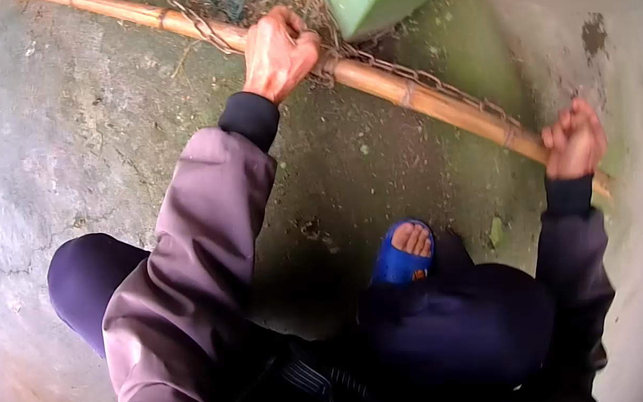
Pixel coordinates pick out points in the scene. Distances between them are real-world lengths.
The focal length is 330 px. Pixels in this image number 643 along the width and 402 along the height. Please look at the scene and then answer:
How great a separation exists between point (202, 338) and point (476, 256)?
523 mm

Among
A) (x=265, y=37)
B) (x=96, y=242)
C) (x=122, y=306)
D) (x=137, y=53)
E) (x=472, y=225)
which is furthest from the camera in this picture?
(x=472, y=225)

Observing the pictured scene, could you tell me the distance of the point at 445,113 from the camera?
0.377 m

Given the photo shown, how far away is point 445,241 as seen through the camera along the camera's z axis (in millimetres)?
552

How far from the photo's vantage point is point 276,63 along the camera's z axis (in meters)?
0.310

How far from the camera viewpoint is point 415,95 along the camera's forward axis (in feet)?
1.235

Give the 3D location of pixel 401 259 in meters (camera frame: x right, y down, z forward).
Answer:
(0.137, 0.099, 0.533)

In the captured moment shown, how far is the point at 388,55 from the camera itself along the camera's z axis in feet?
1.528

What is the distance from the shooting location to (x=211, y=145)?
28.7cm

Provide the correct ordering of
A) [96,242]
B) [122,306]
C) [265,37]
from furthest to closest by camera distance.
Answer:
[265,37] > [96,242] > [122,306]

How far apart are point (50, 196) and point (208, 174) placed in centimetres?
57.3

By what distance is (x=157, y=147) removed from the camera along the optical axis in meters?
0.513

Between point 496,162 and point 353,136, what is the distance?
260 millimetres

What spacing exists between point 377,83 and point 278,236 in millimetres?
312

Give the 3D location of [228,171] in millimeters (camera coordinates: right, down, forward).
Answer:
(-81, -25, 277)

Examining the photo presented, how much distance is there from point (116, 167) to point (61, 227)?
25.2 cm

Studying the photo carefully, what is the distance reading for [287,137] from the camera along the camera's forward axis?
0.509 meters

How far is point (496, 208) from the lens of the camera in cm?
53.4

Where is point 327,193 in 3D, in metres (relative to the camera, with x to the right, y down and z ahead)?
(0.009, -0.013, 0.542)

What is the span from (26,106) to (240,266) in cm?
65.7

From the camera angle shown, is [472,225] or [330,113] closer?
[330,113]

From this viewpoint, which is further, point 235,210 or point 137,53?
point 137,53

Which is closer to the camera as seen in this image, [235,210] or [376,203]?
[235,210]
